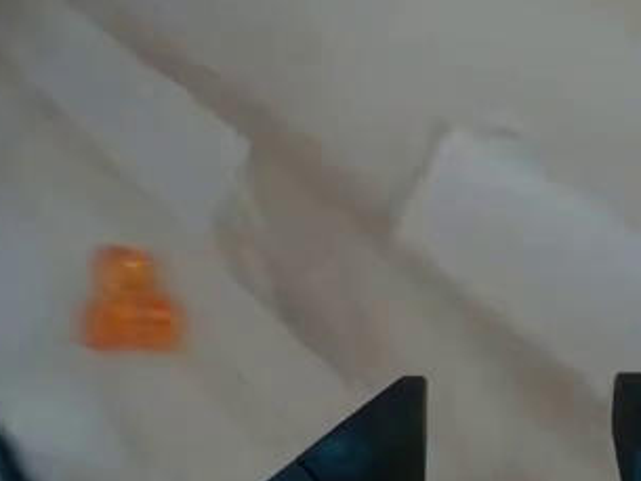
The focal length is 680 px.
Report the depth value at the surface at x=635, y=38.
7 inches
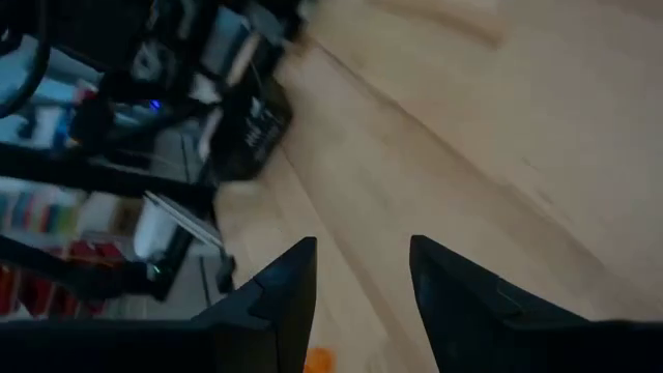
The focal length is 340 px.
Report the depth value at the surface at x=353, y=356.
11 inches
